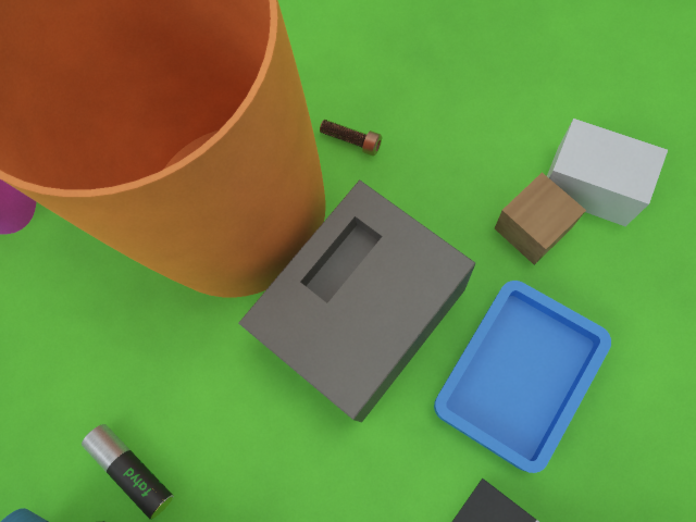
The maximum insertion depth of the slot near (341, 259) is 0.012 m.
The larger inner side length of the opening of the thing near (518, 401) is 0.065 m.
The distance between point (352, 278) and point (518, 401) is 0.101 m.
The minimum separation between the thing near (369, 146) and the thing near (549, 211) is 0.074 m.
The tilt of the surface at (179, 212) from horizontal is 90°.
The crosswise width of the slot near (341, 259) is 0.015 m.
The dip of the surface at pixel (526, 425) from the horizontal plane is 0°.
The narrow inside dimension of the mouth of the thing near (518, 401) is 0.046 m.
